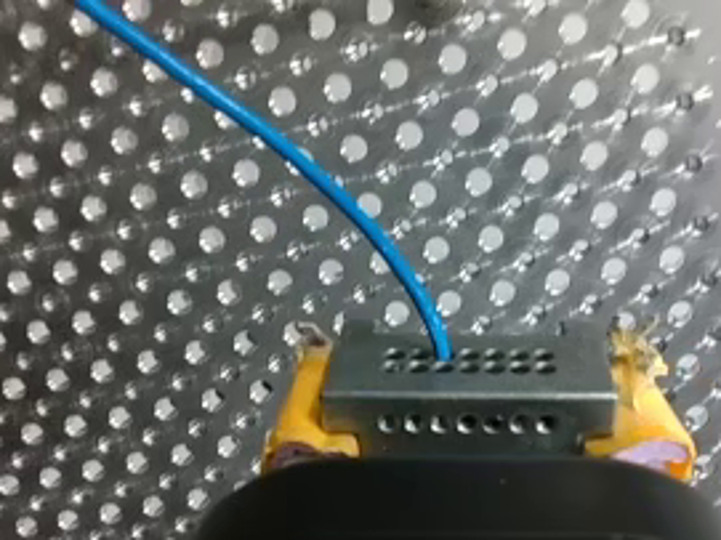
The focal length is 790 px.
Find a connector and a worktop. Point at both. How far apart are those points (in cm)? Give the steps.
Connector: at (464, 405), depth ~ 11.7 cm
Worktop: at (105, 400), depth ~ 32.0 cm
Offset across the image ~ 14.5 cm
Depth offset = 32.0 - 11.7 = 20.3 cm
Total distance = sqrt(offset across the image**2 + depth offset**2) = sqrt(14.5**2 + 20.3**2) = 24.9 cm
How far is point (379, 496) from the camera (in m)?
0.083
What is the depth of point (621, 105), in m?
0.264
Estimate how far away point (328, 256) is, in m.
0.292
